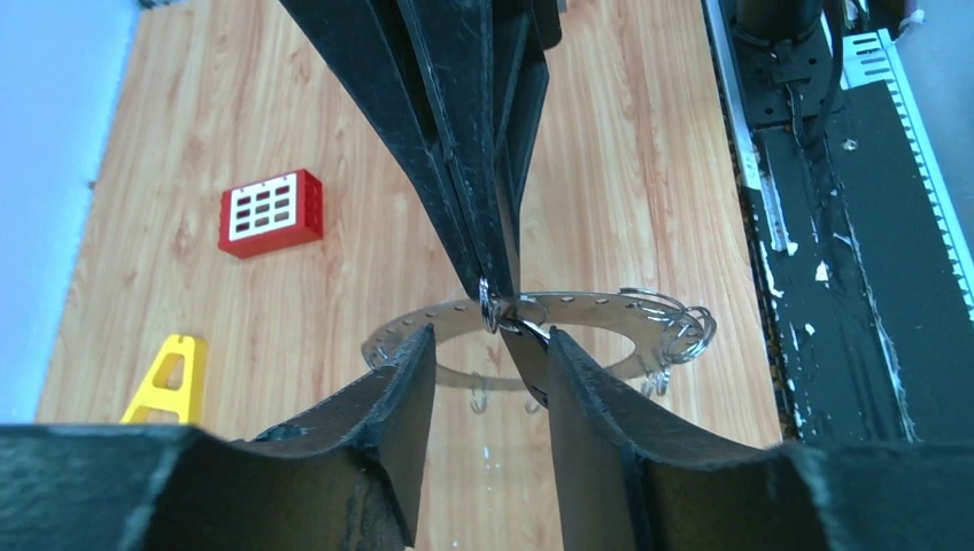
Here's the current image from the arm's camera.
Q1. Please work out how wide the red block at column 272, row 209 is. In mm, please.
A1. 67mm

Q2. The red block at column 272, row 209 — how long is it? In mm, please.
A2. 103mm

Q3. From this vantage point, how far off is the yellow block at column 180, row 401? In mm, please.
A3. 457mm

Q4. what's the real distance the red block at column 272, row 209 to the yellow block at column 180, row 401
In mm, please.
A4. 198mm

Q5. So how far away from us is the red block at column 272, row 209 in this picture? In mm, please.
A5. 473mm

